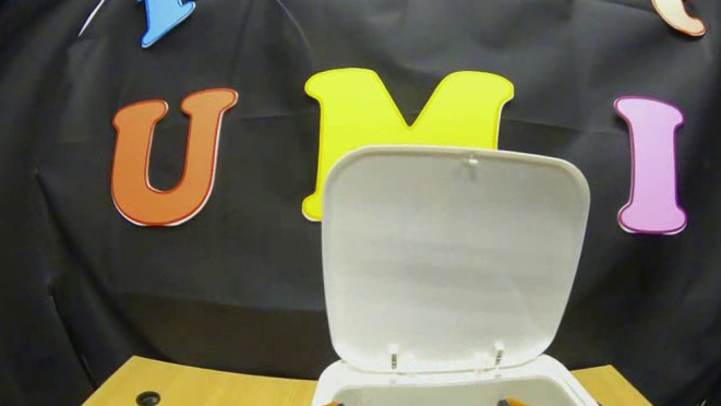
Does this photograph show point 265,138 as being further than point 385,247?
Yes

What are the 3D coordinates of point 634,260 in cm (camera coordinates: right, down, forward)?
(50.0, 10.0, 48.9)

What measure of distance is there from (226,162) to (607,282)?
74.3 cm

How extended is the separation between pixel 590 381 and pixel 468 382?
0.49m

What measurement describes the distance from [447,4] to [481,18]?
68mm

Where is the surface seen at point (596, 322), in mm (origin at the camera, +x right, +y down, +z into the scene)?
(447, 247, 516)

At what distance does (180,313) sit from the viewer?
619 mm

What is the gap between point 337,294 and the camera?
0.25 m

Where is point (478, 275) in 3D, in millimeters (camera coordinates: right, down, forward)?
(88, 61, 245)

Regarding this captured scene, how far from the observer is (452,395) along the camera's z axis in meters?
0.23

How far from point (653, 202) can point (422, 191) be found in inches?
21.04

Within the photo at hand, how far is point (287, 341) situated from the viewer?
1.994ft

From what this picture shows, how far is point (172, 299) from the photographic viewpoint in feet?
2.03

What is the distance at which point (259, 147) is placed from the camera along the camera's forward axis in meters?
0.59

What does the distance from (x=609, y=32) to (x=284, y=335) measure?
962 mm

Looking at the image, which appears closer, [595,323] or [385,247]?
[385,247]

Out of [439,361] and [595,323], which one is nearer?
[439,361]

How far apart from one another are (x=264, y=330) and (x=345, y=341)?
42.0 centimetres

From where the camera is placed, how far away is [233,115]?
59.1 cm

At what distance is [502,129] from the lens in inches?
22.18

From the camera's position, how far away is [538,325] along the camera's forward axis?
0.24m
